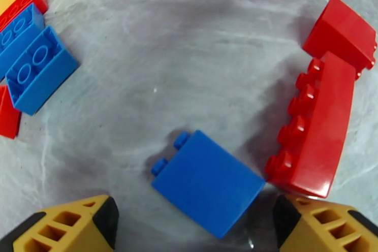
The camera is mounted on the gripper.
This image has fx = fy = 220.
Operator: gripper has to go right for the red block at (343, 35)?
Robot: Yes.
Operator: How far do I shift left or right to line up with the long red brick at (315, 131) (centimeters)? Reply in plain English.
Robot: The TCP must translate sideways to align with the long red brick at (315, 131), by 4.4 cm to the right.
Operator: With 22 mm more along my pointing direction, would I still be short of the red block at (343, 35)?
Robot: Yes.
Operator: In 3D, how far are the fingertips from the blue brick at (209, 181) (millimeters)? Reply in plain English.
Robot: The blue brick at (209, 181) sits 18 mm from the gripper's fingertips.
